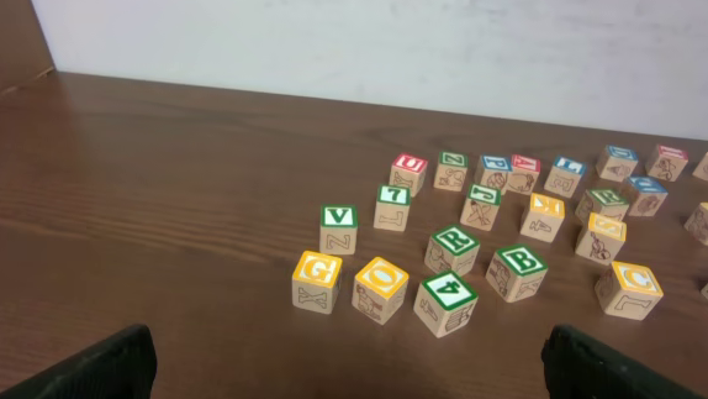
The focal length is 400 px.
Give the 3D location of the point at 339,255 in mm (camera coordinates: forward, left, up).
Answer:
(342, 12, -47)

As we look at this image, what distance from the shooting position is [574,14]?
520 millimetres

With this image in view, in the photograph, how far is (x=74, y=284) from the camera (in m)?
0.293

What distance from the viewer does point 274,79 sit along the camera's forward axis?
0.606m

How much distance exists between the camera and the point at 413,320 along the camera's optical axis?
29.2 cm

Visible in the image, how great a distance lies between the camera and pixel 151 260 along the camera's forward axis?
1.048ft

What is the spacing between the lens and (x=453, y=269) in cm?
31.8

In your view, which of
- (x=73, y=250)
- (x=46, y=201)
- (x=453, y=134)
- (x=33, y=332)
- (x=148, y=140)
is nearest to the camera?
(x=33, y=332)

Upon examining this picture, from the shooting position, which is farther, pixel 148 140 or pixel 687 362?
pixel 148 140

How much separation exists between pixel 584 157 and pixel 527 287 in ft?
0.970

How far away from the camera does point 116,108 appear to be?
539 mm

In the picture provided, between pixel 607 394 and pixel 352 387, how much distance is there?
0.648 ft

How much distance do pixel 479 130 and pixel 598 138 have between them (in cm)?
17.2

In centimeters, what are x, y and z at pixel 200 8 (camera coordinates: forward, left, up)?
(55.7, 21.5, 26.7)

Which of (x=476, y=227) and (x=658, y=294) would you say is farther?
(x=476, y=227)

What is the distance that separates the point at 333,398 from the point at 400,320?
0.076m

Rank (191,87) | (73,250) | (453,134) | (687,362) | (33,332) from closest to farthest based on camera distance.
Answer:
1. (33,332)
2. (687,362)
3. (73,250)
4. (453,134)
5. (191,87)

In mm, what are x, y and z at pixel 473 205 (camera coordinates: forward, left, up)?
(374, -110, -6)

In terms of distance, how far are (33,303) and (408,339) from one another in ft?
0.878

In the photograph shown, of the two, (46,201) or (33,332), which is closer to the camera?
(33,332)

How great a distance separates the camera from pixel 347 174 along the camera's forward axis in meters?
0.446

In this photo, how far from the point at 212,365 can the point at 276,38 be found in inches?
18.23

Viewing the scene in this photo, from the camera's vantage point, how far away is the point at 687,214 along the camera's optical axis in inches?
17.07
